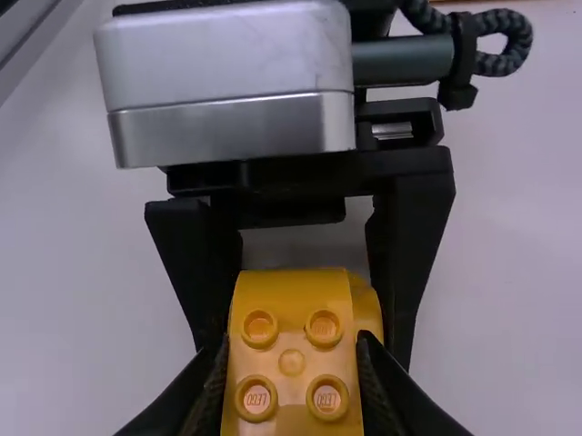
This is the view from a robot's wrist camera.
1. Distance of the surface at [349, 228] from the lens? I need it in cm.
Approximately 18.9 centimetres.
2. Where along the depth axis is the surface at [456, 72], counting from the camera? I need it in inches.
Roughly 3.6 inches.
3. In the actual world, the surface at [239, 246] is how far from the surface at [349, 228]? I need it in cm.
Approximately 5.9 centimetres.
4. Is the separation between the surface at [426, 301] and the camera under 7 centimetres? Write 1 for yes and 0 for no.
0
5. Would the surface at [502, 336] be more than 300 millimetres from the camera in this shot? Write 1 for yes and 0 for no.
0
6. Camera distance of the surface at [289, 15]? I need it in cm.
The surface at [289, 15] sits about 6.4 centimetres away.
